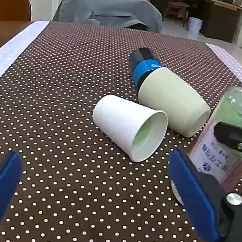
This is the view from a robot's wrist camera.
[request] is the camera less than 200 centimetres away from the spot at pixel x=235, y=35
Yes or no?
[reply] no
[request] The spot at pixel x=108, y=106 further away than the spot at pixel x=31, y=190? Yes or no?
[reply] yes
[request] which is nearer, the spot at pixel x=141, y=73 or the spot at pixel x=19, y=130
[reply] spot at pixel x=19, y=130
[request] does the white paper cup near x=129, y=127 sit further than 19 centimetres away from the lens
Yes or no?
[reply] yes
